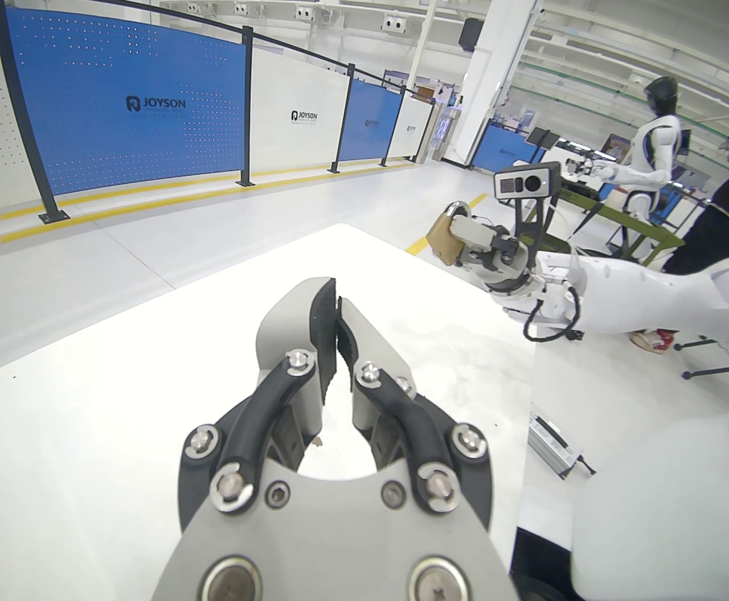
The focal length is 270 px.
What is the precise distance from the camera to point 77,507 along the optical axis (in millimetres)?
225

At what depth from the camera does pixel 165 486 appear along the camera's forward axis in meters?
0.26

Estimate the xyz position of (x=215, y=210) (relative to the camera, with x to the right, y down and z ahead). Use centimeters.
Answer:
(-94.9, -68.8, 197.6)

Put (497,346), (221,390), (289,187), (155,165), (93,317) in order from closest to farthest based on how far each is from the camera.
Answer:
(221,390) < (497,346) < (93,317) < (155,165) < (289,187)

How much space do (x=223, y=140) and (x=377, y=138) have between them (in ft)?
8.53

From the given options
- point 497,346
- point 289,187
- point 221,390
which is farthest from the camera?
point 289,187

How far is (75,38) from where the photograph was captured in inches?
45.91

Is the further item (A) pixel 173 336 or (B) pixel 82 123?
(B) pixel 82 123

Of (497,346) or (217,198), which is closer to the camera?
(497,346)

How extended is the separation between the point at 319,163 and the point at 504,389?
136.23 inches

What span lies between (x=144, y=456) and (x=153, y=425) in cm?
3.4

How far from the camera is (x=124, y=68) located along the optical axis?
4.666 feet

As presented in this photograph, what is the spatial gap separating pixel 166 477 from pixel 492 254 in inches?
17.37

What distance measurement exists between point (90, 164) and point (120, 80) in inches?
20.46

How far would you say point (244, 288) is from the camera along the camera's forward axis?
50.1cm

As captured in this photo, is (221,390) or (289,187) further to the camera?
(289,187)

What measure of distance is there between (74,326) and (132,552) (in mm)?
1220

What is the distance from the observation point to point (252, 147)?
2.44m

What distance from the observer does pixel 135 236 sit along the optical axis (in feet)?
5.01

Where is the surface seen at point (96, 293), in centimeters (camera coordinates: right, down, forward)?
(-111.4, -4.4, 116.8)

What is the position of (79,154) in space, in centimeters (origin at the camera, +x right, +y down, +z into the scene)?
(-155.1, -87.4, 146.1)

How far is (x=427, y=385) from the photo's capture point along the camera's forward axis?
0.43m

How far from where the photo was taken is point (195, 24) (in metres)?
1.64
